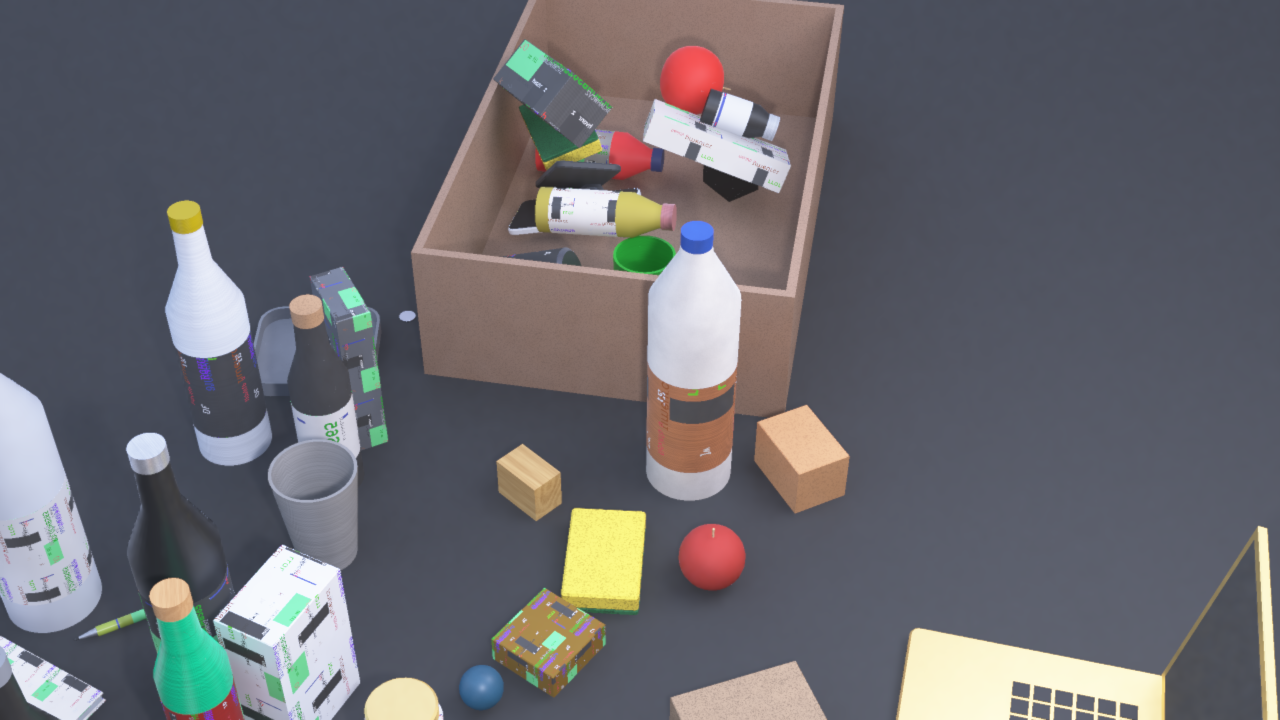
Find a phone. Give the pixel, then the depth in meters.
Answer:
[577,174], 1.879 meters

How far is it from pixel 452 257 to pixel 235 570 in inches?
15.06

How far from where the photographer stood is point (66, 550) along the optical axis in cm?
146.0

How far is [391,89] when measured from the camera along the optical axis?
2213 millimetres

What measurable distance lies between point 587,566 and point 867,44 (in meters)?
1.082

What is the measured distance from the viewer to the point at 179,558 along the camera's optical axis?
131.0 cm

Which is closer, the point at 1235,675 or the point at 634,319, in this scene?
the point at 1235,675

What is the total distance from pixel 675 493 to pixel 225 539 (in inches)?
17.79

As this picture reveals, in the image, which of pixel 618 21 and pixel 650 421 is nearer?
pixel 650 421

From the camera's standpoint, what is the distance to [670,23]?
2105 millimetres

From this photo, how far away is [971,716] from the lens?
4.675 ft

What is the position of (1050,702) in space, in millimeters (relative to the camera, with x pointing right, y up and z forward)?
(368, -307, 1436)

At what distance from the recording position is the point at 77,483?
1.648 metres

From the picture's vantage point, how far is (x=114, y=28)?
7.648 ft

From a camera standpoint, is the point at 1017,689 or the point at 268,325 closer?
the point at 1017,689

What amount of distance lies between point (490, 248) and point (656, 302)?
494mm

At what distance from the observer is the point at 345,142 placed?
211.5 cm

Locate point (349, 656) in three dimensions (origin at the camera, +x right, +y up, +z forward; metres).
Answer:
(-0.259, -0.264, 1.425)
